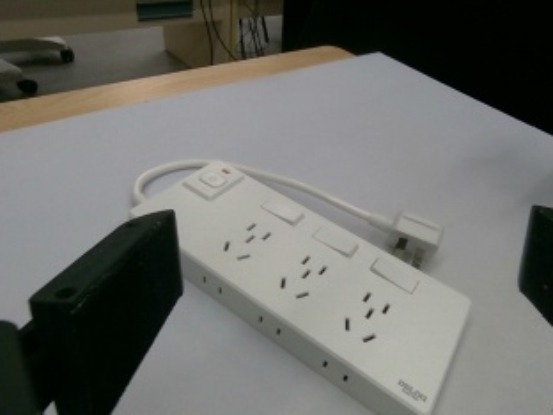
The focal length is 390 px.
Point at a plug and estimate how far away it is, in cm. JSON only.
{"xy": [419, 233], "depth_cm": 26.7}
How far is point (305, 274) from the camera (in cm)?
23.4
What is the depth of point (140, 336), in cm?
7.8
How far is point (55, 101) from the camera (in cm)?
41.3
